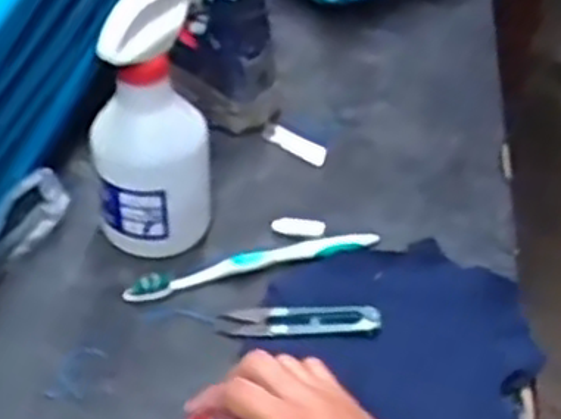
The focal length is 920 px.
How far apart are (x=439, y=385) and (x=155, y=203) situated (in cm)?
21.6

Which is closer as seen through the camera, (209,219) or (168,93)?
(168,93)

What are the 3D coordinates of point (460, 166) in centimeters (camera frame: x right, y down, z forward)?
(14.4, -3.4, 74.0)

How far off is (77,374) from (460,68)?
458 millimetres

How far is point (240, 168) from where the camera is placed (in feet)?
2.34

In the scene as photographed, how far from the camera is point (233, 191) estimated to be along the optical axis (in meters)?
0.70

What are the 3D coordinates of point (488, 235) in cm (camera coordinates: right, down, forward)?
(15.0, 1.9, 67.2)

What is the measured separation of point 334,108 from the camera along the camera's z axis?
0.79 metres

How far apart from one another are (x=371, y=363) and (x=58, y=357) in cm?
19.7

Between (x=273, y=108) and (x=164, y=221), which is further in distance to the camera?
(x=273, y=108)

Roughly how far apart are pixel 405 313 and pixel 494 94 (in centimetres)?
28.8

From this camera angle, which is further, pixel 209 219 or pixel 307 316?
pixel 209 219

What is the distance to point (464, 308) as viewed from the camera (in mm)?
614

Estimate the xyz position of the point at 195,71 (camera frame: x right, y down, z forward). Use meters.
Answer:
(-0.069, -0.112, 0.734)

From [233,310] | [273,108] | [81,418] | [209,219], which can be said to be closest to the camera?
[81,418]

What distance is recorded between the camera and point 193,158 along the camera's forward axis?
62.2 centimetres

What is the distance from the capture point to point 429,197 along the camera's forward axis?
71.1 cm

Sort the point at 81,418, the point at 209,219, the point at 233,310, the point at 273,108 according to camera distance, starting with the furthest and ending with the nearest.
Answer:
the point at 273,108
the point at 209,219
the point at 233,310
the point at 81,418

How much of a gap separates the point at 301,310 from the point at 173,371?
92 millimetres

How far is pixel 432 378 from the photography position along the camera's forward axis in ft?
1.87

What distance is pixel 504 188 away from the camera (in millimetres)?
713

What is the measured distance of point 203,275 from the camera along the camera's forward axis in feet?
2.05

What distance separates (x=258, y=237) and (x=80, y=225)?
130 millimetres
